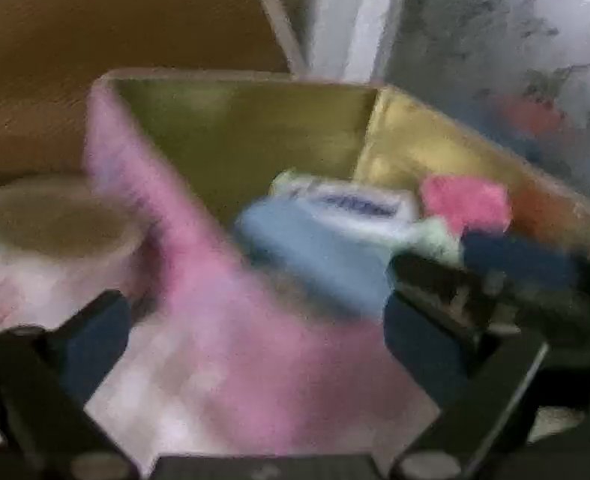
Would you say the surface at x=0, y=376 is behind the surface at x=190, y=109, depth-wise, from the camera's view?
No
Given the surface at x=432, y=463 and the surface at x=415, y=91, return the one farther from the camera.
The surface at x=415, y=91 is the farther one.
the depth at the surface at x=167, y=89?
Somewhere near 424 millimeters.
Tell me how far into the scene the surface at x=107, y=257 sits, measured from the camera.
Close to 236 millimeters.
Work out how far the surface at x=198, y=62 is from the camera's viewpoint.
Close to 512 millimeters.
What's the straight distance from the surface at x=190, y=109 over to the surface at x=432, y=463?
I'd say 419 millimeters.
